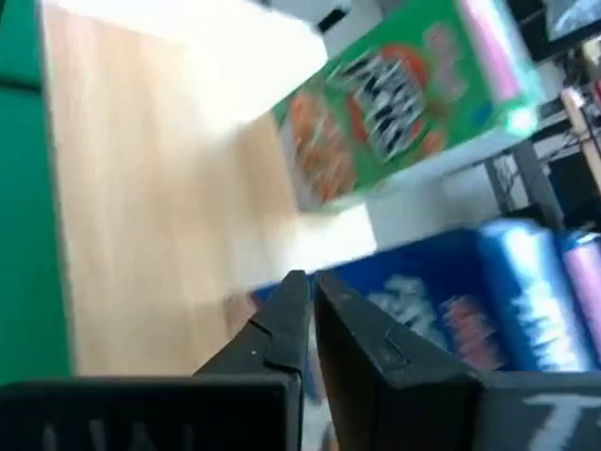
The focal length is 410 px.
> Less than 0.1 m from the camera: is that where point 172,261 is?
nope
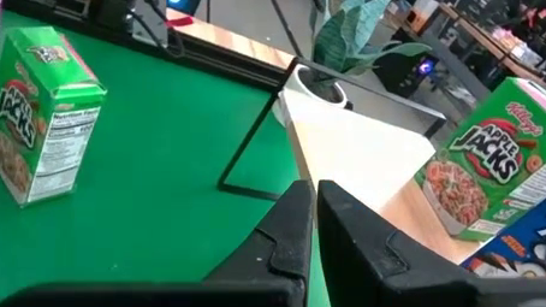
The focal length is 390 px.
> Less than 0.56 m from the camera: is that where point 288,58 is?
nope
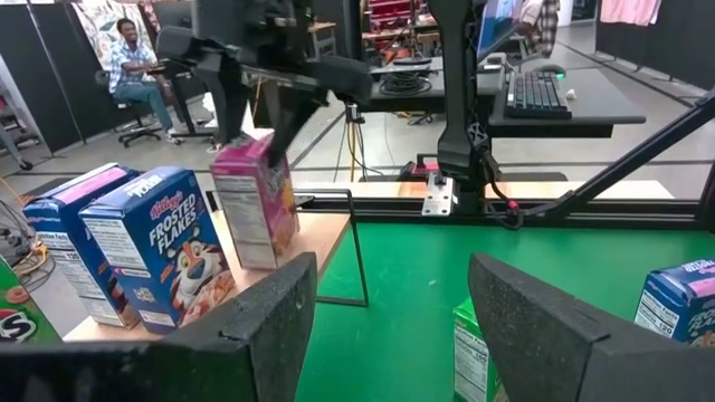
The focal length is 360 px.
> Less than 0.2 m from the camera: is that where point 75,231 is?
nope
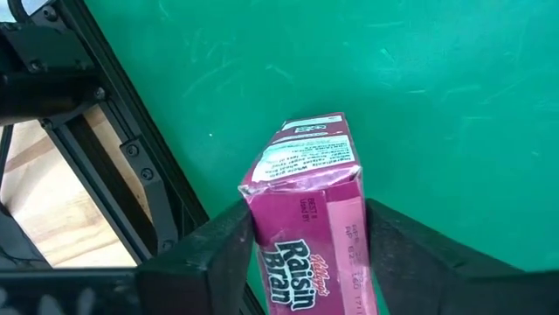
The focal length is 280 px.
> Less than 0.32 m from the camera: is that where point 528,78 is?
yep
